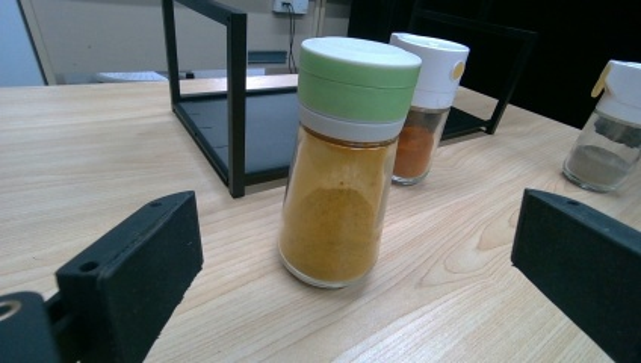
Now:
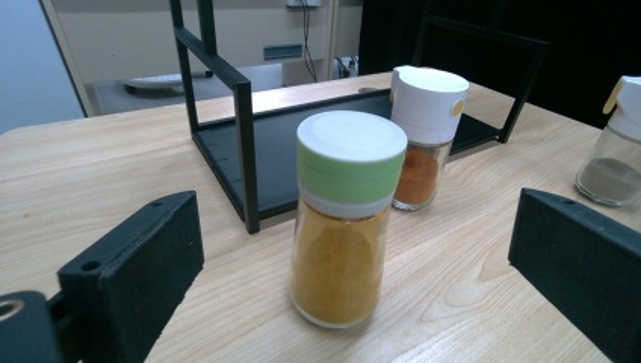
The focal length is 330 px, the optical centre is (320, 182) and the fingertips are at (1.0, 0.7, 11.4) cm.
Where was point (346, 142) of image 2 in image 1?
[355, 50]
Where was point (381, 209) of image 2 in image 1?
[391, 137]
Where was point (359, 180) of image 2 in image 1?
[371, 90]
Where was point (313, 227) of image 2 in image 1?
[313, 158]
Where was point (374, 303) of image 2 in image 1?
[372, 261]
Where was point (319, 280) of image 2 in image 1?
[316, 225]
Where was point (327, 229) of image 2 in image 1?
[328, 159]
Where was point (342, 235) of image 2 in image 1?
[345, 167]
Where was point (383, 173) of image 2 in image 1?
[398, 84]
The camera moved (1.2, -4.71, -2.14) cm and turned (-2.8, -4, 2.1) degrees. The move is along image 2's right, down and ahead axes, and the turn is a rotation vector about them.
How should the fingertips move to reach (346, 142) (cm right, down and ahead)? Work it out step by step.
Match in image 1: (355, 50)
Lens distortion: small
Without the rotation = (355, 50) rotated by (2.8, 4, -2.1) degrees = (374, 28)
Disparity in y = 28 - 142 = -114 px
Pixels from centre = 28 - 182 = -154 px
Depth = (focal length * move down - pixels from centre * move ahead) / disparity = (330 * (-4.71) - (-154) * (-2.14)) / (-114) = (-1554.3 - 329.56) / (-114) = -1883.86 / (-114) = 16.5 cm
Right of the camera = (x - centre x) * depth / focal length = (346 - 320) * 16.5 / 330 = 1.3 cm
Down from the camera = (y - centre y) * depth / focal length = (142 - 182) * 16.5 / 330 = -2.0 cm
From the fingertips = (right, down, depth) - fingertips = (1.3, -2.0, 16.5) - (1.0, 0.7, 11.4) = (0.3, -2.7, 5.1) cm
Between the fingers? no
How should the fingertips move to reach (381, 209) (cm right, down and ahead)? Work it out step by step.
Match in image 1: (391, 137)
Lens distortion: small
Without the rotation = (391, 137) rotated by (2.8, 4, -2.1) degrees = (414, 116)
Disparity in y = 116 - 209 = -93 px
Pixels from centre = 116 - 182 = -66 px
Depth = (focal length * move down - pixels from centre * move ahead) / disparity = (330 * (-4.71) - (-66) * (-2.14)) / (-93) = (-1554.3 - 141.24) / (-93) = -1695.54 / (-93) = 18.2 cm
Right of the camera = (x - centre x) * depth / focal length = (381 - 320) * 18.2 / 330 = 3.4 cm
Down from the camera = (y - centre y) * depth / focal length = (209 - 182) * 18.2 / 330 = 1.5 cm
From the fingertips = (right, down, depth) - fingertips = (3.4, 1.5, 18.2) - (1.0, 0.7, 11.4) = (2.4, 0.8, 6.8) cm
Between the fingers? no
